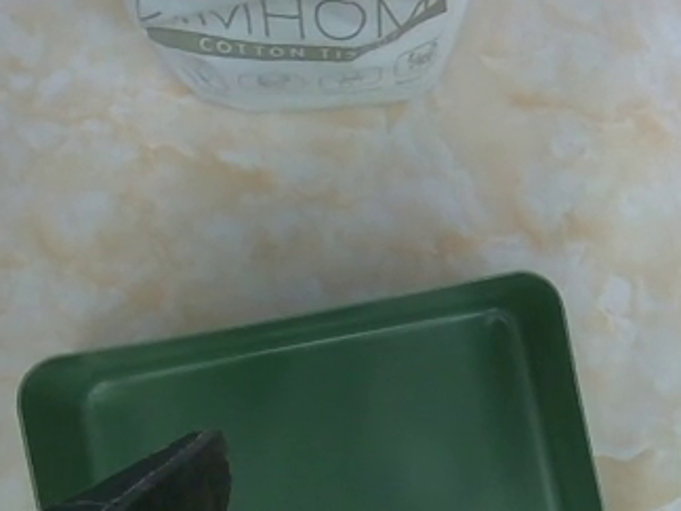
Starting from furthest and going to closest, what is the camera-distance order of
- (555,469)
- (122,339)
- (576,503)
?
(122,339)
(555,469)
(576,503)

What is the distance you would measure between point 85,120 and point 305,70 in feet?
0.331

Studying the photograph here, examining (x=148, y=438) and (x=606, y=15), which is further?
(x=606, y=15)

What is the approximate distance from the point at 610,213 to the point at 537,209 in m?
0.032

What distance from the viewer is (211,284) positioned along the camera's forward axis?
338mm

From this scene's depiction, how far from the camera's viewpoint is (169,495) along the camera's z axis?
0.402 feet

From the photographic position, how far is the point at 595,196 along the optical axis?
1.135ft

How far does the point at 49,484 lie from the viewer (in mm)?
281

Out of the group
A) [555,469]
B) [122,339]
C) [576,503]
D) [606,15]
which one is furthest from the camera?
[606,15]

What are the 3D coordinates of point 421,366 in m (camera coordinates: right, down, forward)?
(0.033, 0.045, 0.328)

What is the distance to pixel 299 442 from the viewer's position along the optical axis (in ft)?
1.057

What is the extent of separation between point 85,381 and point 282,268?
8.6cm

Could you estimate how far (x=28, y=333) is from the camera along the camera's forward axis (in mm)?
335

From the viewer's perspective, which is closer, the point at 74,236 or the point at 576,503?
the point at 576,503

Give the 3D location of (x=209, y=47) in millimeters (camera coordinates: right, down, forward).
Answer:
(-44, -70, 300)

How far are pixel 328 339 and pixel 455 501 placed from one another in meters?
0.082

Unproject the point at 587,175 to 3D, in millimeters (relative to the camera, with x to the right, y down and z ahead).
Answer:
(106, -34, 348)

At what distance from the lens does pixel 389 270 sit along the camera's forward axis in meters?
0.339

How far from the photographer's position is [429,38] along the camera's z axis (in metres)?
0.311

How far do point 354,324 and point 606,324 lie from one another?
10.6cm

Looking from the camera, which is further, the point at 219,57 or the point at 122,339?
the point at 122,339

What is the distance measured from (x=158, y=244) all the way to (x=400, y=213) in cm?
9.8

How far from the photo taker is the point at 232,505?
1.040ft
